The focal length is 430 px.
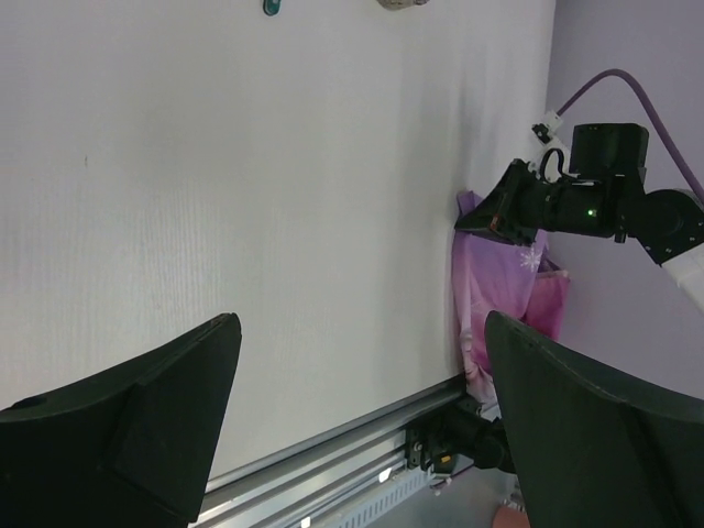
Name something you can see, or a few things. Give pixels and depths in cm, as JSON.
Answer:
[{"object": "placemat", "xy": [501, 286], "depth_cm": 69.6}]

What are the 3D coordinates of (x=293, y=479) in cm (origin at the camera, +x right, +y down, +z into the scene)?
(-7.0, 23.2, 46.3)

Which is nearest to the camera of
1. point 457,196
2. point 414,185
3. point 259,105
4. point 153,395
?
point 153,395

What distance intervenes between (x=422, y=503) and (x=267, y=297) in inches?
18.27

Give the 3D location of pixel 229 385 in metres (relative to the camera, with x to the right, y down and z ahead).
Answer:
(-0.042, 0.039, 0.139)

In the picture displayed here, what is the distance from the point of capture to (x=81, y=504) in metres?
0.069

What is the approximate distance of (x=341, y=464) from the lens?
0.517m

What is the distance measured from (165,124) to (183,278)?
0.118m

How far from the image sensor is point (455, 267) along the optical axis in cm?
63.2

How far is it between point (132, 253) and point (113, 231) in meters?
0.020

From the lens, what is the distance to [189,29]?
32.4 centimetres

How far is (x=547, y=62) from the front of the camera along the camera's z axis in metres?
0.773

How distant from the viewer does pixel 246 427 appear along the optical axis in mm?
406

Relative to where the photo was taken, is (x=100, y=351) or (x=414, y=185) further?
(x=414, y=185)

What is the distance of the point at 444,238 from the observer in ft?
1.986

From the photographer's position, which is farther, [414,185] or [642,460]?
[414,185]

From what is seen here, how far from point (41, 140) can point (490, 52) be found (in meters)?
0.588

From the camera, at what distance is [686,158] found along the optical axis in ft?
2.263
